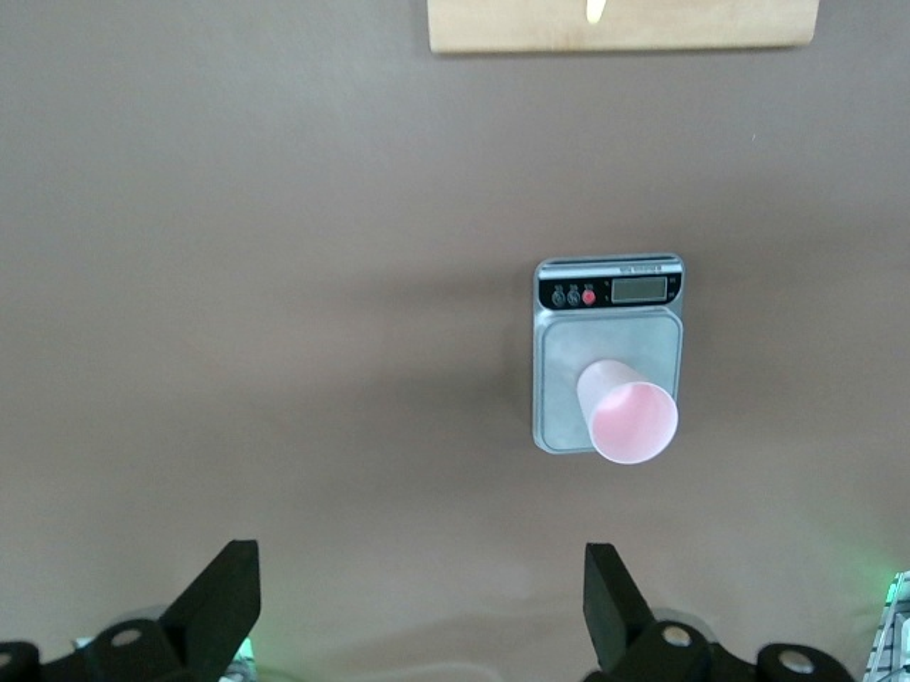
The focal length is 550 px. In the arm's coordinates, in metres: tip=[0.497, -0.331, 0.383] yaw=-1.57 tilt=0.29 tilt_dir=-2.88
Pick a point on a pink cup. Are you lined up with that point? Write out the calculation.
Pink cup: at (630, 412)
Where the gripper would land: (416, 268)
Gap right in the image ≈ 0.172 m
Gap up in the image ≈ -0.101 m
Image right, in the arm's axes = (cos(yaw), sin(yaw)) = (cos(-1.57), sin(-1.57)) = (0.001, -1.000)
Image up, in the arm's axes = (-sin(yaw), cos(yaw)) = (1.000, 0.001)
Move = gap right * image right + gap up * image up = 0.172 * (0.001, -1.000) + (-0.101) * (1.000, 0.001) = (-0.101, -0.172) m
Target = tip + move = (0.497, -0.331) + (-0.101, -0.172) = (0.396, -0.503) m
Distance to move = sqrt((-0.101)^2 + (-0.172)^2) = 0.199 m
Lined up (within 0.02 m)? 0.199 >= 0.02, so no
